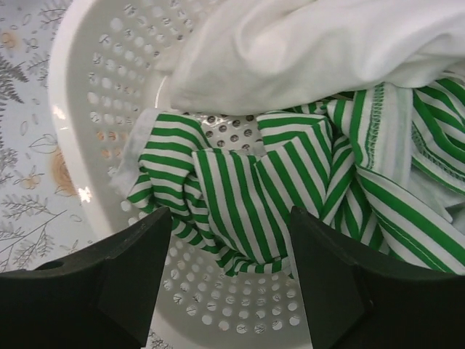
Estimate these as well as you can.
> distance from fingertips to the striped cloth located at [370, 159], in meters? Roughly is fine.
0.08 meters
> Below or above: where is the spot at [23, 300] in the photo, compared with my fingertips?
below
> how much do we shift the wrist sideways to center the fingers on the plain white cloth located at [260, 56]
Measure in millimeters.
17 millimeters right
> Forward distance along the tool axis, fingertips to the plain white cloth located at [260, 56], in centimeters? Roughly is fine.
7 centimeters
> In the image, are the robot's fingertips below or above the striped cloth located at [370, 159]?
below
